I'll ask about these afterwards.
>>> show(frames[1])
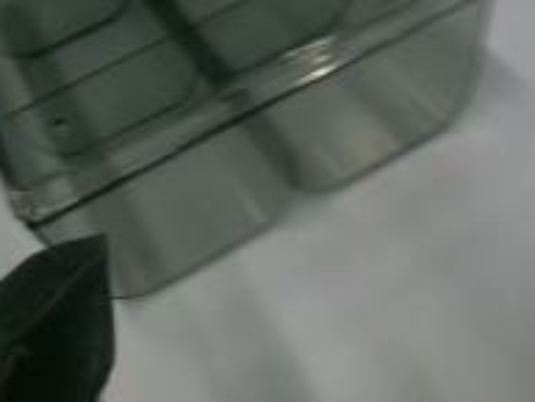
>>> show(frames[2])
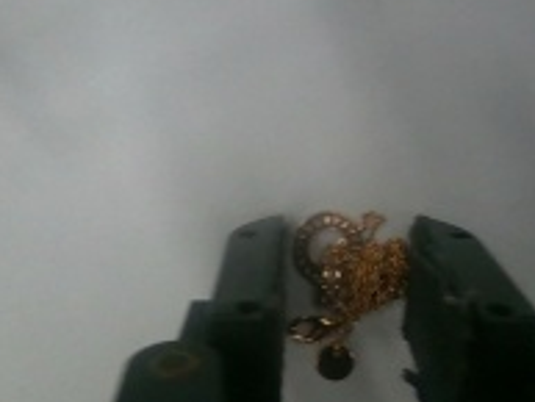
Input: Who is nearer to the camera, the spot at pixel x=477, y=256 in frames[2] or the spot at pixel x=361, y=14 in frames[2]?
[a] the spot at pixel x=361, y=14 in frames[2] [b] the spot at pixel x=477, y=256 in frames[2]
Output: [b] the spot at pixel x=477, y=256 in frames[2]
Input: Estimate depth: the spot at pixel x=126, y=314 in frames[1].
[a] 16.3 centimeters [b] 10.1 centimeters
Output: [a] 16.3 centimeters
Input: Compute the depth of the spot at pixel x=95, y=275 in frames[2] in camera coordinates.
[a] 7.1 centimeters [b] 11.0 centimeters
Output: [b] 11.0 centimeters
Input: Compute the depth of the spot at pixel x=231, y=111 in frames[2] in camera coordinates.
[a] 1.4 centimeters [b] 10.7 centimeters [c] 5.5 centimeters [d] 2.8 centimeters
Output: [b] 10.7 centimeters
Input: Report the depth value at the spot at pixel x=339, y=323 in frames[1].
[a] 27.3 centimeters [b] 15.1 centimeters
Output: [b] 15.1 centimeters
